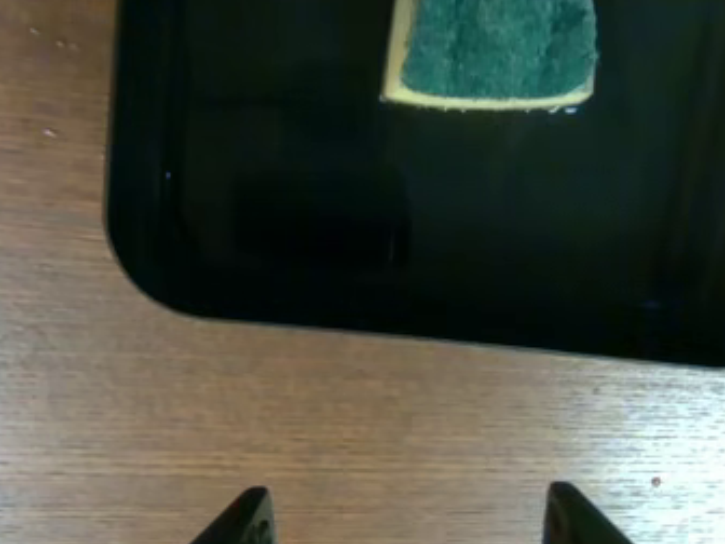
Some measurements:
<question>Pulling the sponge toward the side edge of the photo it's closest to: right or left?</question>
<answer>right</answer>
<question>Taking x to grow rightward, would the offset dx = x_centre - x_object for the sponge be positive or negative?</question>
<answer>negative</answer>
